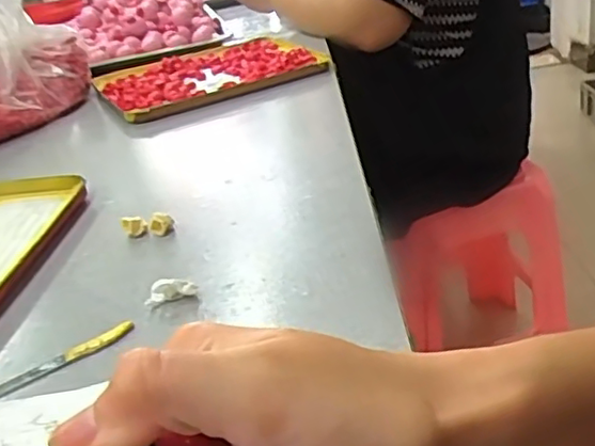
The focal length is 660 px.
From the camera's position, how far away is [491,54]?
0.981 metres

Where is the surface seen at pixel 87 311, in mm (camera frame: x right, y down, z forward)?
(-119, 50, 384)

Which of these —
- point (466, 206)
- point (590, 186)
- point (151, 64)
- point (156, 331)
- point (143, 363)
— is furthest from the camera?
point (590, 186)

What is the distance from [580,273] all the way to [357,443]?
5.874ft

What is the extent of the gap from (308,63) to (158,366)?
2.104 feet

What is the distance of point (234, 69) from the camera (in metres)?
0.806

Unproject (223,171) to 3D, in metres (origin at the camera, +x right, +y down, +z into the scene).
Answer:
(-0.058, -0.041, 0.533)

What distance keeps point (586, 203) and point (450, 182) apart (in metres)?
1.119

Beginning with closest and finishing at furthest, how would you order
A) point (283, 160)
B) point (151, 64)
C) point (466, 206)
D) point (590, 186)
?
1. point (283, 160)
2. point (151, 64)
3. point (466, 206)
4. point (590, 186)

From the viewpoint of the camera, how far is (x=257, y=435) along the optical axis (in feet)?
0.514

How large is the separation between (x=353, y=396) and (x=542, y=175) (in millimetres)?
1009

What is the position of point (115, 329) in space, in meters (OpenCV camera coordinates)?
(-0.096, 0.057, 0.357)

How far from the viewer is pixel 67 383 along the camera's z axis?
0.325m

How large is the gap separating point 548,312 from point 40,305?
1.017 metres

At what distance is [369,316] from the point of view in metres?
0.340

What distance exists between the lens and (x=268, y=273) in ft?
1.281

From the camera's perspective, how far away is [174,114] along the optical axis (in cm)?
68.4

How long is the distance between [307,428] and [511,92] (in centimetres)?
95.6

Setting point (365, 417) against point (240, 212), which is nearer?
point (365, 417)

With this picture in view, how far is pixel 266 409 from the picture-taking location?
0.511ft

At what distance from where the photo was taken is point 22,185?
54.0 cm

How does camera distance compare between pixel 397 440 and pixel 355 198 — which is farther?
pixel 355 198

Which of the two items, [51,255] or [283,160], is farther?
[283,160]
